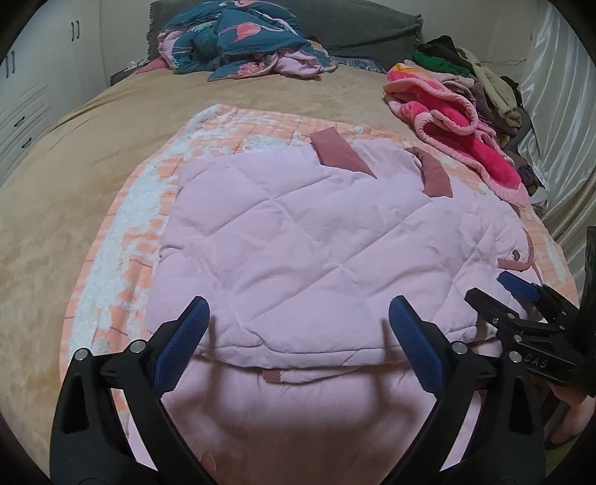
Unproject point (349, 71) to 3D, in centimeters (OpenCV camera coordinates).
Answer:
(28.6, -92.7, 101.5)

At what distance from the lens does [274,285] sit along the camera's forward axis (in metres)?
0.135

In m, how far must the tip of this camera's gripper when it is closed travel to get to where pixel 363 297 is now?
0.040

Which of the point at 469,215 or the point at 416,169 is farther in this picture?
the point at 416,169

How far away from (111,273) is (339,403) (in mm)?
246

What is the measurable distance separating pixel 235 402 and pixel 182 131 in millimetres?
439

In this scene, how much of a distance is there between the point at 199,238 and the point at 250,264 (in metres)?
0.045

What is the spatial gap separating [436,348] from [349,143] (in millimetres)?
316

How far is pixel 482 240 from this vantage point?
18.5 centimetres

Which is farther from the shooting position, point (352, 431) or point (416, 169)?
point (416, 169)

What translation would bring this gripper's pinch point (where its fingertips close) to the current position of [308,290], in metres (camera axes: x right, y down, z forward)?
(0.007, -0.004, 0.003)

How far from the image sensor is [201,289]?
5.18 inches

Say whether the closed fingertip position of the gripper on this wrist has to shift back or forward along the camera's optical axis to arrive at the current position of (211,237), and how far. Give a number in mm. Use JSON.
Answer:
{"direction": "forward", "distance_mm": 24}

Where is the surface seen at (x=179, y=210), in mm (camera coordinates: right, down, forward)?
(-96, -22, 167)

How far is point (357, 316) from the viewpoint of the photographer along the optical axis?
12.4cm

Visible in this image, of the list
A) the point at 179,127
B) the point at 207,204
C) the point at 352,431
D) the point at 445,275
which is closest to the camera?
the point at 352,431

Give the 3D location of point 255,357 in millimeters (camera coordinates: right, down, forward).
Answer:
(-24, 68, 117)

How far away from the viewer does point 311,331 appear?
118 mm

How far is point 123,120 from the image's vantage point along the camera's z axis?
448mm

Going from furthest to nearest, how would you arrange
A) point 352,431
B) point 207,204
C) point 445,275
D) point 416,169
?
point 416,169 > point 207,204 > point 445,275 > point 352,431

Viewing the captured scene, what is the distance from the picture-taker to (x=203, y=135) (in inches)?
14.47

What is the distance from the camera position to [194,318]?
0.092 metres

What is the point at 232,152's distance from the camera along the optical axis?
1.104 feet

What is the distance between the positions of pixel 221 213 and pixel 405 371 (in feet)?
0.622

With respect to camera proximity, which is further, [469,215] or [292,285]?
[469,215]

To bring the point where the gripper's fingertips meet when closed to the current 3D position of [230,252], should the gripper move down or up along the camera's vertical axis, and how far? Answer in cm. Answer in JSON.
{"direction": "up", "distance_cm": 2.5}

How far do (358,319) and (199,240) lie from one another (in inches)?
4.62
